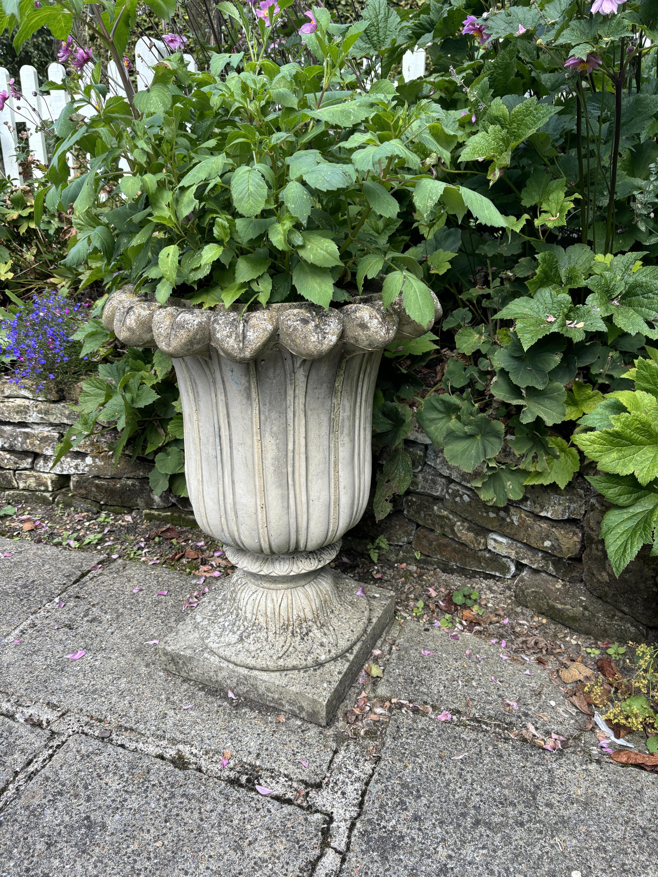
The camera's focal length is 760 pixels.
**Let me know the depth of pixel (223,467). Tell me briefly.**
Around 4.2 feet.

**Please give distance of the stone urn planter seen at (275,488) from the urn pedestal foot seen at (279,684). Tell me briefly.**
roughly 1.1 feet

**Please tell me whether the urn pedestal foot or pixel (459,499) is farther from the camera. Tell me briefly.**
It would be pixel (459,499).

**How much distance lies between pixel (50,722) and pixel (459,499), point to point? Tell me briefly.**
roughly 2.9 feet

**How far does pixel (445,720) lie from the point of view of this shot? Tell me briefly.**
It's roughly 4.3 feet from the lens.

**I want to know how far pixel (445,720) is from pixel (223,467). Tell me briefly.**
It comes to 1.9 feet.

